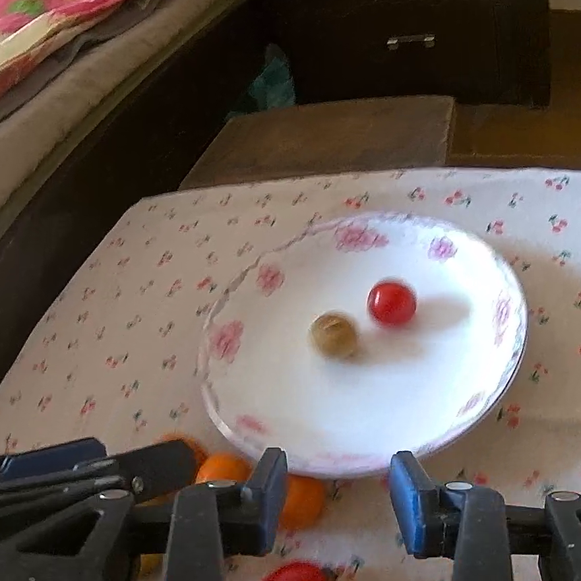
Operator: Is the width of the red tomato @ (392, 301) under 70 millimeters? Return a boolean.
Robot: True
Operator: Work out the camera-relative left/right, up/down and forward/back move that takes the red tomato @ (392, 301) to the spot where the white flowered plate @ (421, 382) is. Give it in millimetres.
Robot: Right: 14 millimeters, down: 45 millimeters and back: 17 millimeters
